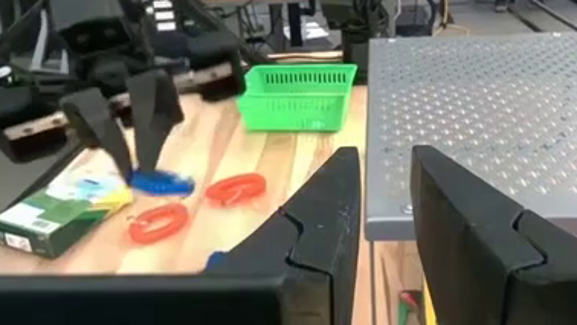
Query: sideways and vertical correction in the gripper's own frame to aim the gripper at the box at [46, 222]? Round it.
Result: left 28 centimetres, then down 21 centimetres
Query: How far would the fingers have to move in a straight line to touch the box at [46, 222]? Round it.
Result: 44 centimetres
